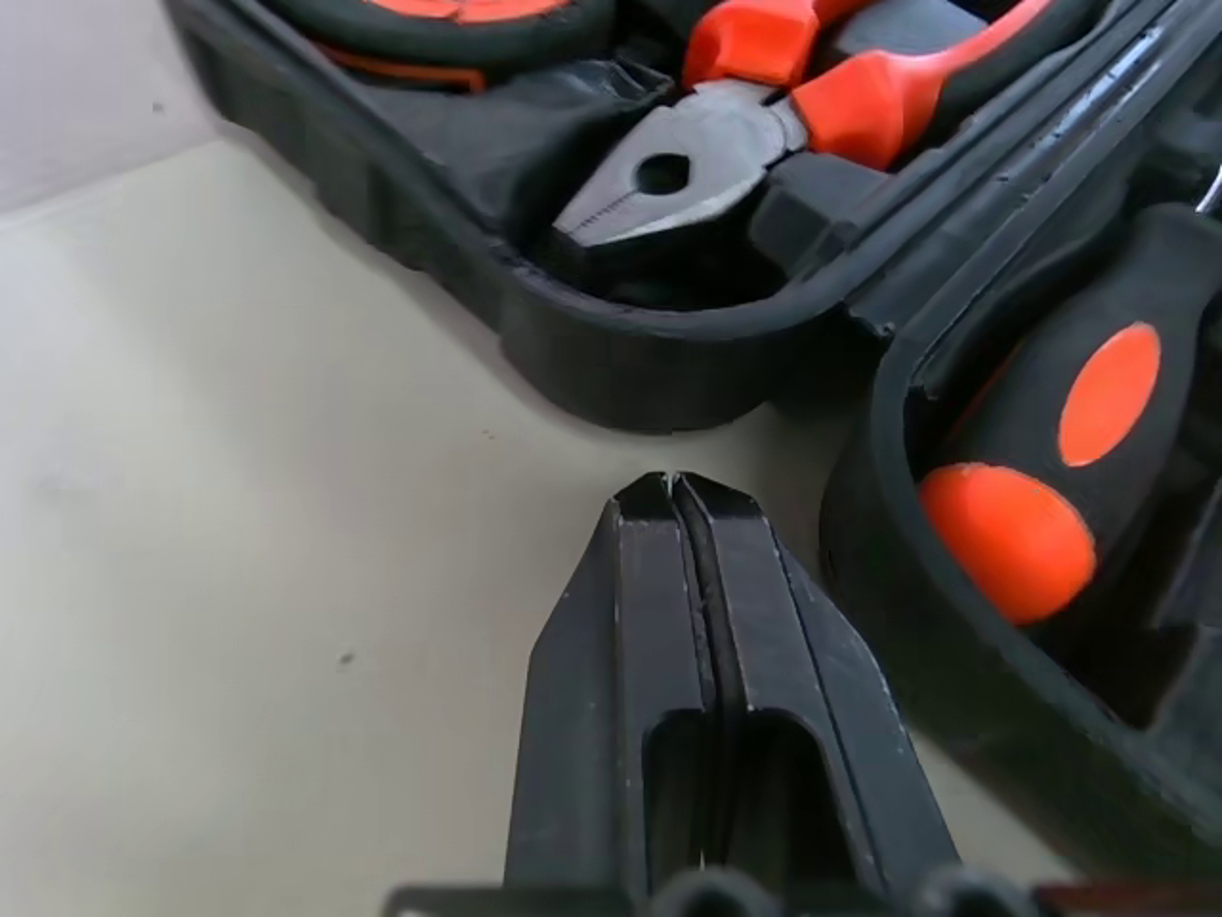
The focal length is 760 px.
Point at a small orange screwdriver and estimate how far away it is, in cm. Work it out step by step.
Pixel: (1054, 459)
Endpoints: (1033, 331), (1173, 440)
Span in the image = sqrt((1173 - 1033)^2 + (440 - 331)^2) = 177 px
Physical span ≈ 2.2 cm
Distance = focal length * physical span / span in the image = 760 * 2.2 / 177 = 9.4 cm
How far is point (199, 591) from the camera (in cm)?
9.2
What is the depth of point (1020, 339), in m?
0.107
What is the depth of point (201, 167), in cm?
13.6
